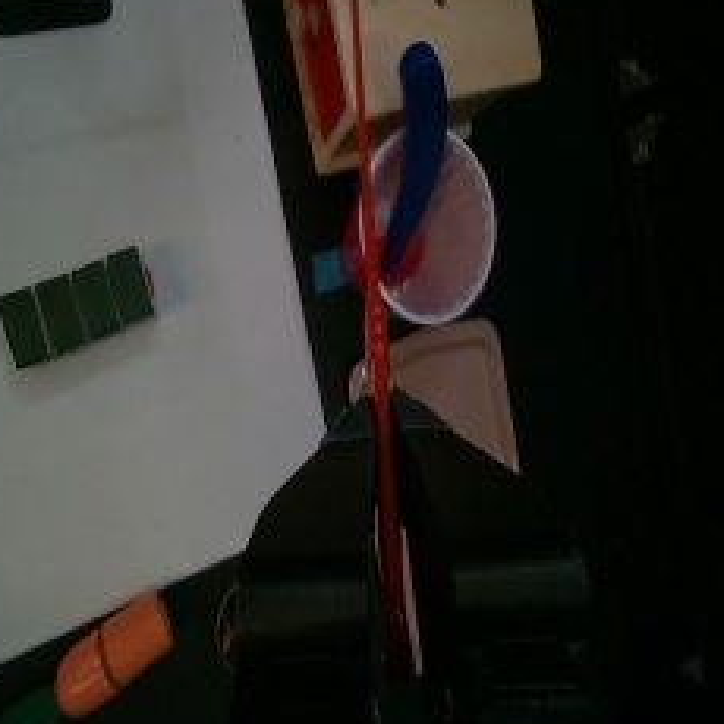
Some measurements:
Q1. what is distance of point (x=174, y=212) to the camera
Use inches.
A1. 15.0

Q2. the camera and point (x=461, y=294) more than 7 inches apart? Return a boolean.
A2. true

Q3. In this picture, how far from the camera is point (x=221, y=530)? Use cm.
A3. 39.2

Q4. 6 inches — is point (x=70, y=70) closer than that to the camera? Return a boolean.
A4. false

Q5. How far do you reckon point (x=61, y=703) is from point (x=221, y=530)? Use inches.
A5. 5.4

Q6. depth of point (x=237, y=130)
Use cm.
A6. 39.5

